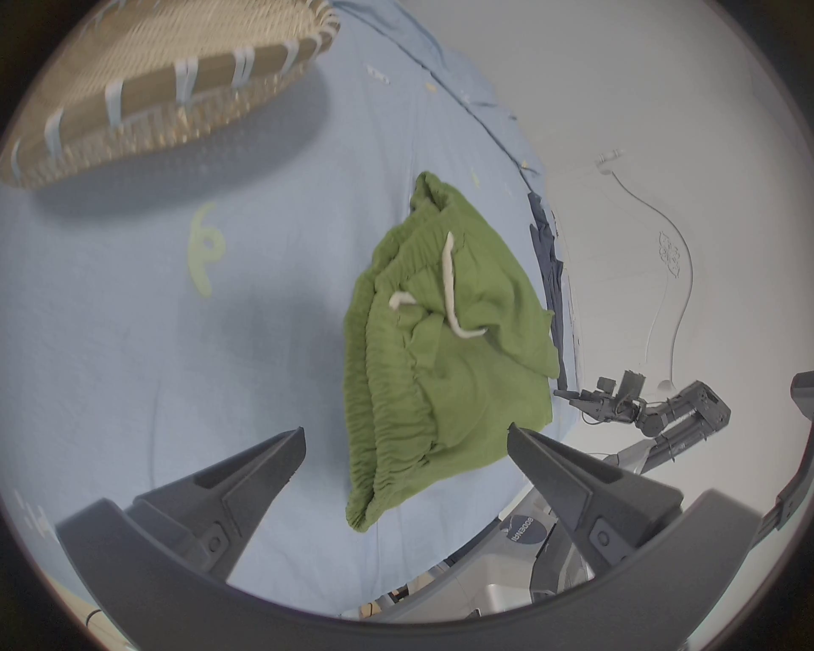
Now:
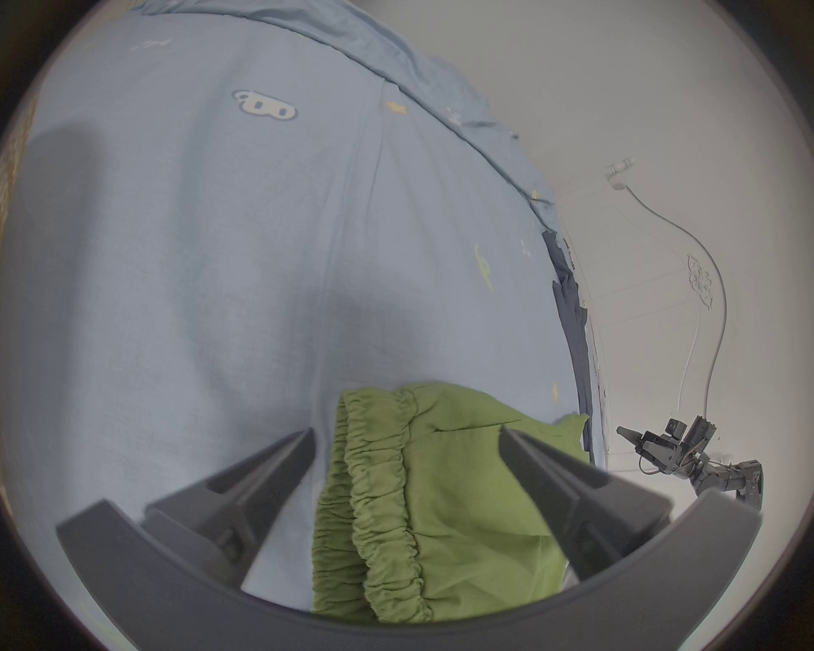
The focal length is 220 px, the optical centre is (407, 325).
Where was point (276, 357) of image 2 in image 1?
[401, 155]
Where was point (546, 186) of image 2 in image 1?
[535, 160]
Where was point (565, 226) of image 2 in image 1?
[555, 201]
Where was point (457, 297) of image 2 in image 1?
[461, 180]
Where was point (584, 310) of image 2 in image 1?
[560, 262]
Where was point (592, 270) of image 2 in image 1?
[574, 239]
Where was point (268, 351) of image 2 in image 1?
[398, 153]
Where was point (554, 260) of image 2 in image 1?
[535, 214]
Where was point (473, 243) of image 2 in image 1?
[471, 166]
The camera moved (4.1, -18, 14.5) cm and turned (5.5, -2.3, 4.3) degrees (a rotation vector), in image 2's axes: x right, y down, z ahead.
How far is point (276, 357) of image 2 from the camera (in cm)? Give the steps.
In image 1: (401, 155)
Lens distortion: too large to triangulate
Depth by eye ≈ 8.0 cm
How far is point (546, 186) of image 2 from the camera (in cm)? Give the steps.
In image 1: (535, 160)
Lens distortion: too large to triangulate
Depth by eye ≈ 56.0 cm
